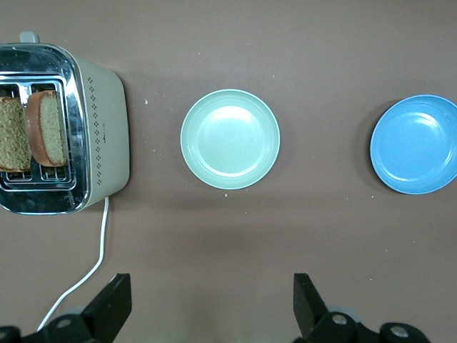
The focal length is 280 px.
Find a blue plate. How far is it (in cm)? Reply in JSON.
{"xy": [413, 149], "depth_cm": 55.6}
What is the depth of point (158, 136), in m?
0.58
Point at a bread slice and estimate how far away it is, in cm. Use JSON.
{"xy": [45, 126], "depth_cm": 36.4}
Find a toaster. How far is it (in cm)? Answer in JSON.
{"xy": [33, 66], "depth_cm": 38.2}
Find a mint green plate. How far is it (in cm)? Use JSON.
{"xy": [230, 130], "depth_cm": 56.4}
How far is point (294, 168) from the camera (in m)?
0.58
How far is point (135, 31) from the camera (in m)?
0.55
